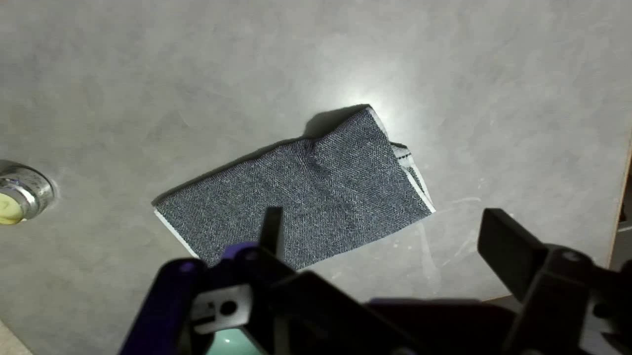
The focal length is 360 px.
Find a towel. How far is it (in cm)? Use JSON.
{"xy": [343, 181], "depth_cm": 55.2}
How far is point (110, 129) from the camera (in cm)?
53.5
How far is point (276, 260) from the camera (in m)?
0.114
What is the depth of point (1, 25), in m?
0.462
